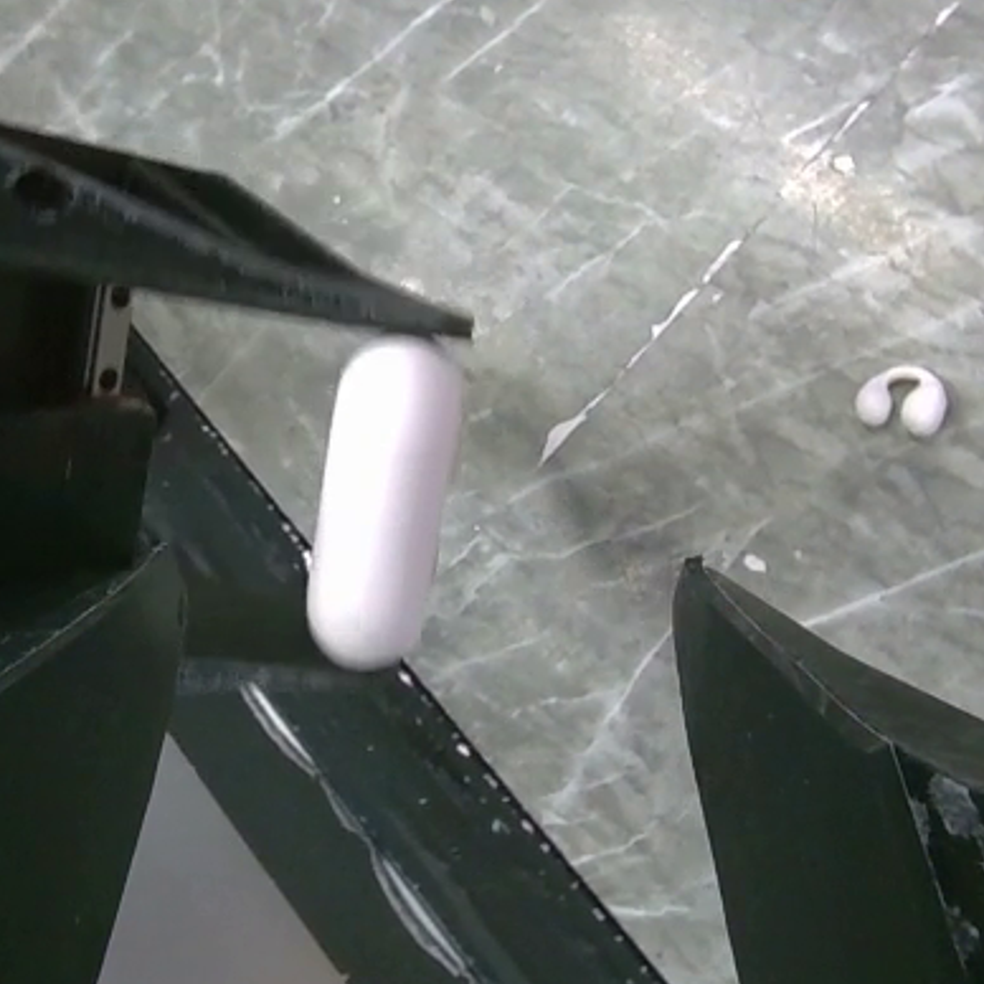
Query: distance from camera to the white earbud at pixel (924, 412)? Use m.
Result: About 0.322 meters.
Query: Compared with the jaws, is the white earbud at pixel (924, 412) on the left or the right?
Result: Right.
